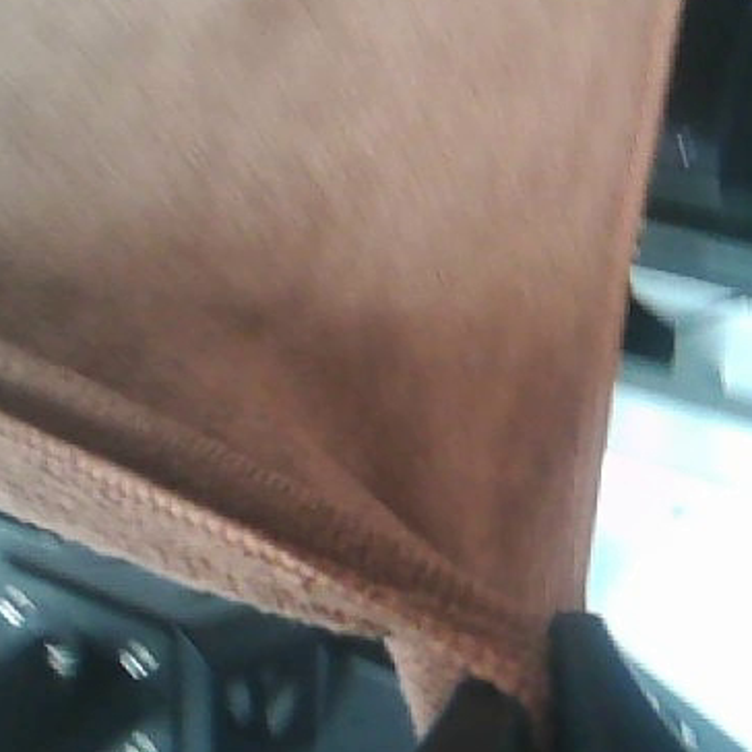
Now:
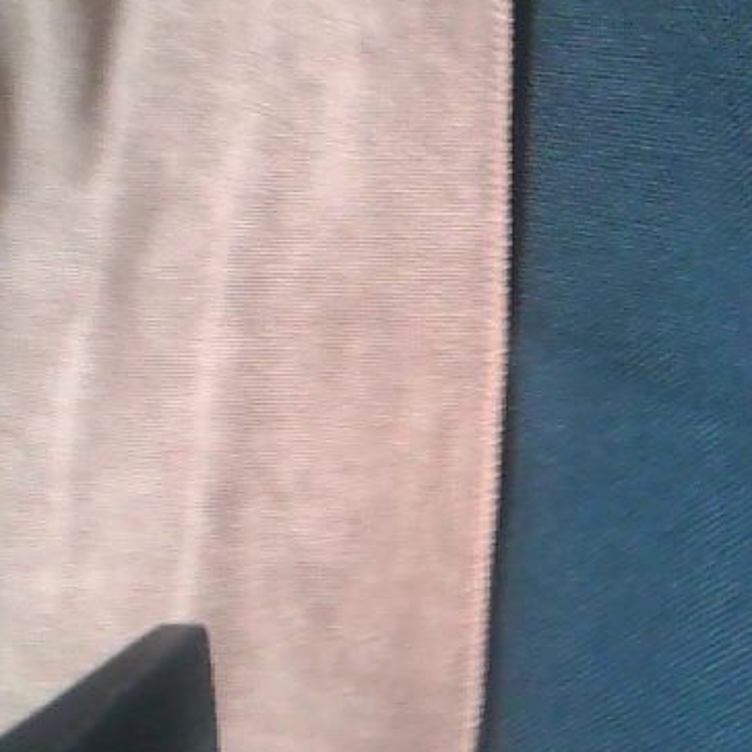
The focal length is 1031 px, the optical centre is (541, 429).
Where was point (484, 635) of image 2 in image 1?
out of view
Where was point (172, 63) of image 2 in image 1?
out of view
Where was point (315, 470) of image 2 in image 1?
out of view
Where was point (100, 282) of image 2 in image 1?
out of view
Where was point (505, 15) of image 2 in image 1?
out of view
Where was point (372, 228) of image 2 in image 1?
out of view
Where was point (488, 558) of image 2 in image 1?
out of view
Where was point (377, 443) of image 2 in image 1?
out of view
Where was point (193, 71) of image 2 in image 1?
out of view
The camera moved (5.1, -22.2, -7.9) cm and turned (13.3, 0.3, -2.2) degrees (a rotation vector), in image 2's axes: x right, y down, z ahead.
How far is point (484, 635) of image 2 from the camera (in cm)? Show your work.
In image 1: out of view, so can't triangulate
Depth: about 27.8 cm
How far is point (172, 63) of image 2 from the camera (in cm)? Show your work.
In image 1: out of view, so can't triangulate
Depth: about 28.2 cm
